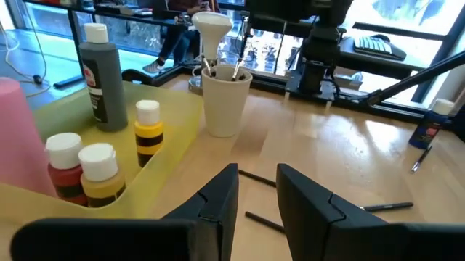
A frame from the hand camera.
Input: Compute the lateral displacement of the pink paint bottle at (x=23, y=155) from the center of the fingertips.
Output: Left: 0.204 metres
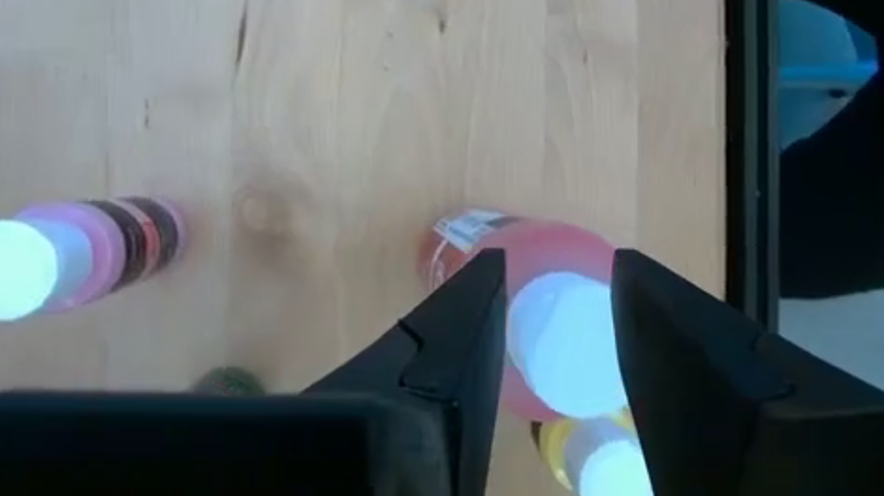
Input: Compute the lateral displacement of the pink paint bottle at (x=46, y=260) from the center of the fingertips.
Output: Left: 0.132 metres
